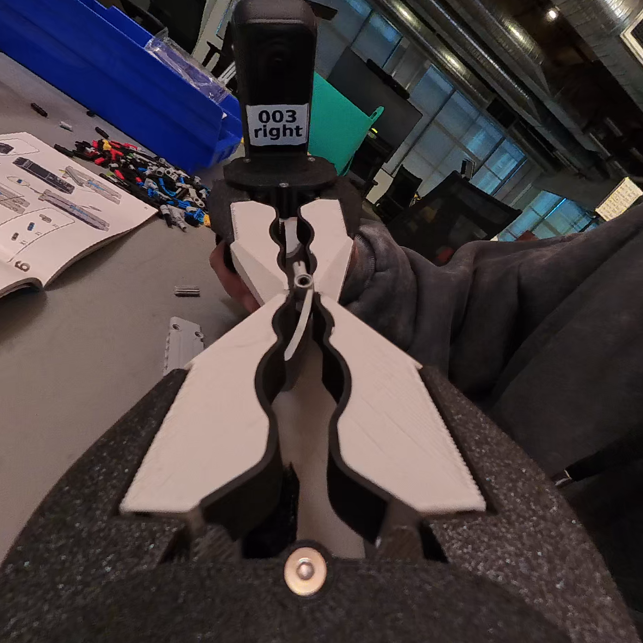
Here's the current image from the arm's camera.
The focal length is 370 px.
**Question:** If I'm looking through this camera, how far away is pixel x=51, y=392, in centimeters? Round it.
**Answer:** I'd say 18 centimeters.

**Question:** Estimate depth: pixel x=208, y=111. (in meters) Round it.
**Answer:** Somewhere near 0.48 meters.

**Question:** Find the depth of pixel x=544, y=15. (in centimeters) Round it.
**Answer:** Roughly 414 centimeters from the viewpoint.

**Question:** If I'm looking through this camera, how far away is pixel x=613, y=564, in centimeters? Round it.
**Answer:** About 25 centimeters.

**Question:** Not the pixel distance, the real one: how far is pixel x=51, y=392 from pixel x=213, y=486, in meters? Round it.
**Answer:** approx 0.16 meters

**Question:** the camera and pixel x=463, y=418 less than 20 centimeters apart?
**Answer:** Yes

